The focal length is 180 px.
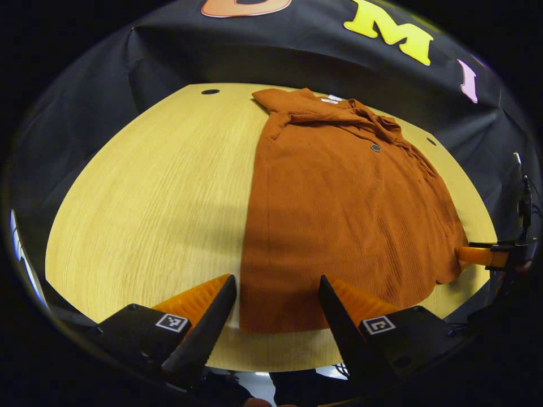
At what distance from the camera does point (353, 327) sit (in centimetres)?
6.4

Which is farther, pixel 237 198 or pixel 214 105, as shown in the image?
pixel 214 105

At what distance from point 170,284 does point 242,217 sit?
100 millimetres

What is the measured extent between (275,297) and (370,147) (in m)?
0.31

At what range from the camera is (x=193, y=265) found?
13.9 centimetres

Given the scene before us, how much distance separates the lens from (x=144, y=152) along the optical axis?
0.708 feet

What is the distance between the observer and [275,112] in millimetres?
290

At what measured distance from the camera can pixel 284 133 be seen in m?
0.26

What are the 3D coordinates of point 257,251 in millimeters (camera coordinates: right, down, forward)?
(-13, 47, 152)

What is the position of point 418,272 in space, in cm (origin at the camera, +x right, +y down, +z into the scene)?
(16.9, 9.0, 14.3)

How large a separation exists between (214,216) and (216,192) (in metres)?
0.03

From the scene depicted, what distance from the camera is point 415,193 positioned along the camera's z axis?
22.0cm

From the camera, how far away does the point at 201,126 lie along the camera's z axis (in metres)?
0.27

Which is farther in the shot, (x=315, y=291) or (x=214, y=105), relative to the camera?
(x=214, y=105)

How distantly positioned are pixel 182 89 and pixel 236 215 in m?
0.54

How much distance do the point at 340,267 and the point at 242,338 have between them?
4.48 inches

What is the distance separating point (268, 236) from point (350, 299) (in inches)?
3.68

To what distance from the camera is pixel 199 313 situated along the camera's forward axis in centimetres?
7.8

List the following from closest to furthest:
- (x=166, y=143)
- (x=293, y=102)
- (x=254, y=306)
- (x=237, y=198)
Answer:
(x=254, y=306), (x=237, y=198), (x=166, y=143), (x=293, y=102)

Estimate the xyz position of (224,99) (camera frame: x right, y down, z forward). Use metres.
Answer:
(-0.114, -0.279, 0.352)

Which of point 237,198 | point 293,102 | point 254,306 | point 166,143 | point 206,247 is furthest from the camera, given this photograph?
point 293,102

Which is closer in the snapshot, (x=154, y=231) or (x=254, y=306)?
(x=254, y=306)

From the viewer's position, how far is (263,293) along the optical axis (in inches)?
5.13
